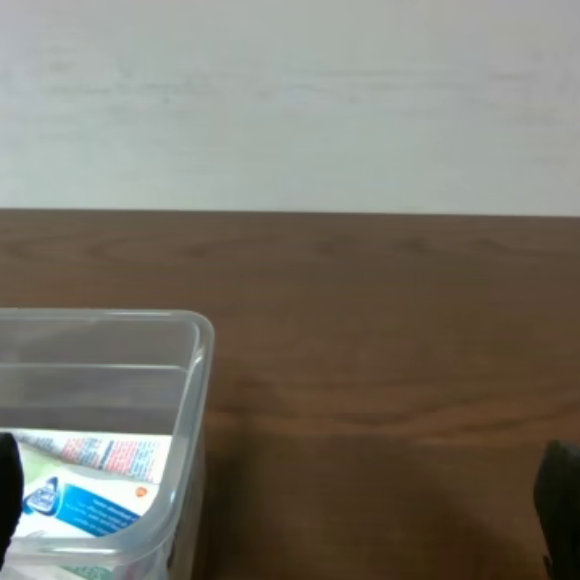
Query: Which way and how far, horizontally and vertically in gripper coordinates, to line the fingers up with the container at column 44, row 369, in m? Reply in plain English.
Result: The in-plane displacement from the gripper axis to the container at column 44, row 369 amounts to 0.130 m to the left and 0.090 m down.
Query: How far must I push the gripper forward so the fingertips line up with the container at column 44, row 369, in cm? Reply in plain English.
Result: The along-axis distance from the fingertips to the container at column 44, row 369 works out to 17.1 cm.
